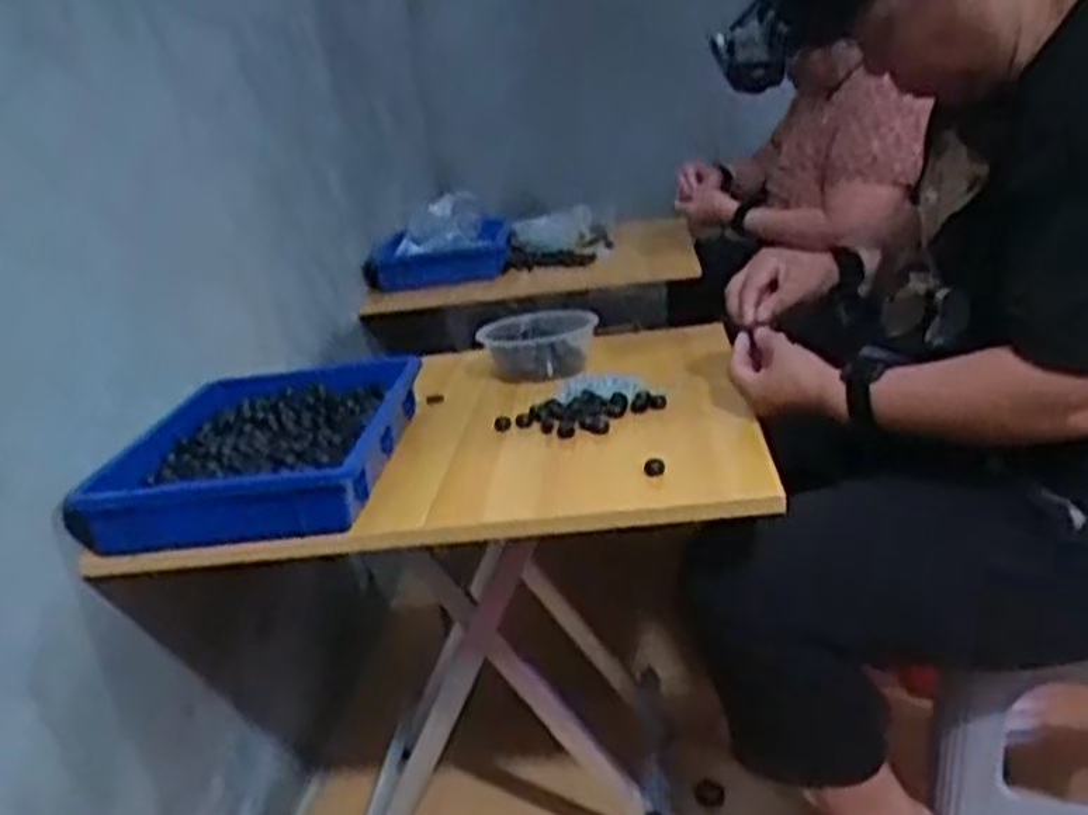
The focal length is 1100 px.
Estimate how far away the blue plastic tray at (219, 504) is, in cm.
110.2
